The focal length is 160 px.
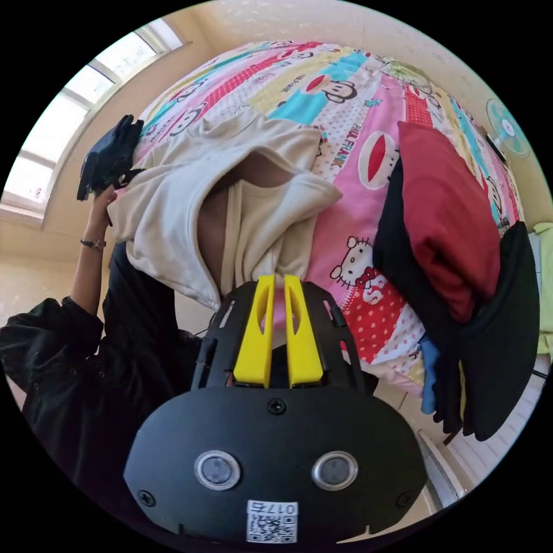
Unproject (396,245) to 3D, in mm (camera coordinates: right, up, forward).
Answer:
(230, 68, 253)

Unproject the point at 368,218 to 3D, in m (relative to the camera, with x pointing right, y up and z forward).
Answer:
(0.226, 0.154, 0.337)

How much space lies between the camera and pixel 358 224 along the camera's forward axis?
0.338 meters

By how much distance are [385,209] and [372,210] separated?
0.032m

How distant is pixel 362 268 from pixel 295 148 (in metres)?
0.360

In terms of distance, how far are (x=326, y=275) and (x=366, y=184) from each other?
27.8 centimetres

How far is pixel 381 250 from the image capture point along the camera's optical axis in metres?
0.281

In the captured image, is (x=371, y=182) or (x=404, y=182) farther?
(x=371, y=182)

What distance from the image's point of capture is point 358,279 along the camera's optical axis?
33.1 cm

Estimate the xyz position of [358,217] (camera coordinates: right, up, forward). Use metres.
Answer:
(0.199, 0.153, 0.339)

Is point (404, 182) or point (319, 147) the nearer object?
point (404, 182)

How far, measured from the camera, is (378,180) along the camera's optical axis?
0.340 meters

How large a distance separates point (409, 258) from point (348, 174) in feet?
0.908

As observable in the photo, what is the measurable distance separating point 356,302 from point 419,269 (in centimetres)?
15.0

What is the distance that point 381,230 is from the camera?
29.6 cm

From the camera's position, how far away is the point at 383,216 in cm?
30.8

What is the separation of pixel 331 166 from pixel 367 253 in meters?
0.262

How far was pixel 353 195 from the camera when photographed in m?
0.346

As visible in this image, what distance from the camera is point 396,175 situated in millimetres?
306

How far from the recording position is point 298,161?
14.14 inches
